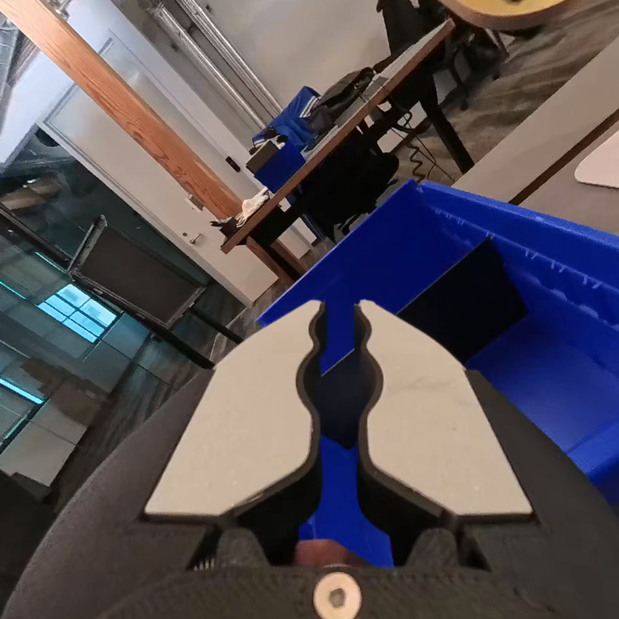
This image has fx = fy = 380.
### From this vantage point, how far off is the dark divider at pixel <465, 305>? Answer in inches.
10.3 inches

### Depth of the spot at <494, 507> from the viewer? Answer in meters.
0.059 meters

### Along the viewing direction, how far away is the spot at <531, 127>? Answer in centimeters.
49.3 centimeters

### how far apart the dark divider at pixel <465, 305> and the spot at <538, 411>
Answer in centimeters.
8.5 centimeters

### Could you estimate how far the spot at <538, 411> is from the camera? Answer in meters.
0.213 meters

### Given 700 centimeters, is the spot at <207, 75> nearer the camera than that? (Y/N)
Y

